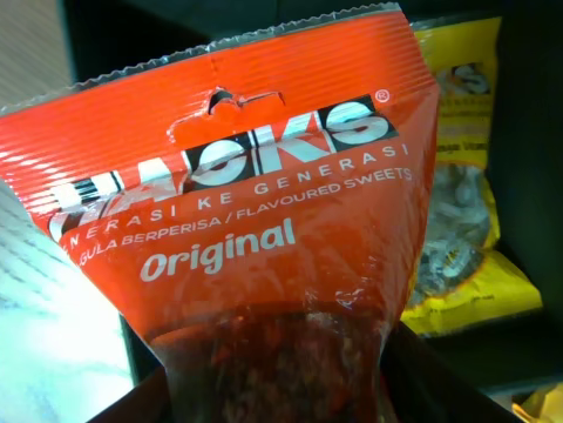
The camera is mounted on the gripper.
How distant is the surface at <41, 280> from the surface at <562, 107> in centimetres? 27.2 centimeters
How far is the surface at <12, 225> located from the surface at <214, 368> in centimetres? 20.2 centimeters
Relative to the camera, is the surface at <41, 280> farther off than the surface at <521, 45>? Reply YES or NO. YES
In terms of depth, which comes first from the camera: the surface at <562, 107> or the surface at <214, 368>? the surface at <214, 368>
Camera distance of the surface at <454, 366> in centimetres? 16.7 centimeters
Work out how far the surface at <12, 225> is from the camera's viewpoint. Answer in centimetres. 21.3 centimeters
